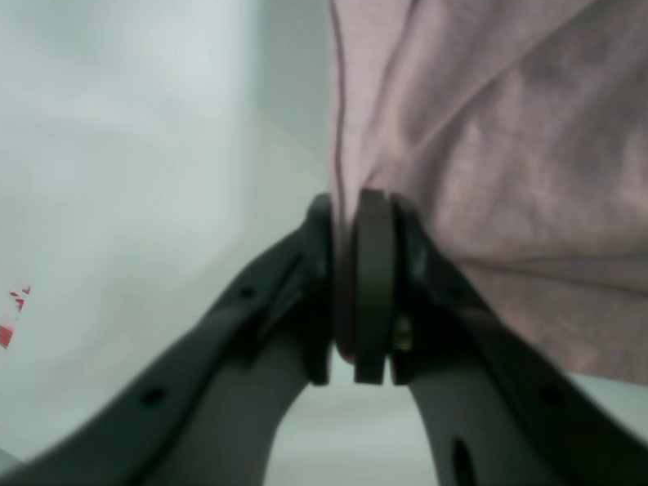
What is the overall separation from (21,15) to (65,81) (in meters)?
0.023

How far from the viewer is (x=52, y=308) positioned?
248mm

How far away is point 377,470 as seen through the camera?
0.772ft

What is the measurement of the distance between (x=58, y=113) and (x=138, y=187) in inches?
1.49

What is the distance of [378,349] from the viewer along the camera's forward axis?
0.095 m

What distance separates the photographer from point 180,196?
6.96 inches

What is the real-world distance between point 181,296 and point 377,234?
0.140m

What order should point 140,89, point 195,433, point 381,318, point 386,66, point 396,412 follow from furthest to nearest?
point 396,412 → point 140,89 → point 386,66 → point 381,318 → point 195,433

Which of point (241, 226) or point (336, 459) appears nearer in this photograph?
point (241, 226)

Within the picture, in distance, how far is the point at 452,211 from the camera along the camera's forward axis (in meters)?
0.139

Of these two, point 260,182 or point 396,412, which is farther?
point 396,412

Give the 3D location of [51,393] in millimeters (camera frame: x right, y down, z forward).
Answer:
(-178, 99, 303)

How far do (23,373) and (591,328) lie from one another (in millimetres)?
330

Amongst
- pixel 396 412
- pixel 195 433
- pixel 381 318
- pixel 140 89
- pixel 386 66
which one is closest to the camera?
pixel 195 433

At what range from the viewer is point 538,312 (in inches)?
6.06

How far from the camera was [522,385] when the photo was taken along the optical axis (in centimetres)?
6.2

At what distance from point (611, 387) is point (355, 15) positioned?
0.155 m

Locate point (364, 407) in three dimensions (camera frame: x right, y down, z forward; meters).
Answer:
(0.020, 0.079, 0.211)

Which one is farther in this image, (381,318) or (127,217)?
(127,217)

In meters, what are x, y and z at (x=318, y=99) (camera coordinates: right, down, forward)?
(-0.001, -0.044, 0.137)

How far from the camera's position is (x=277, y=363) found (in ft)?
0.283

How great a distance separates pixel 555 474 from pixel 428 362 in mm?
40

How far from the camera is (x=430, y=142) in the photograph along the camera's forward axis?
131mm
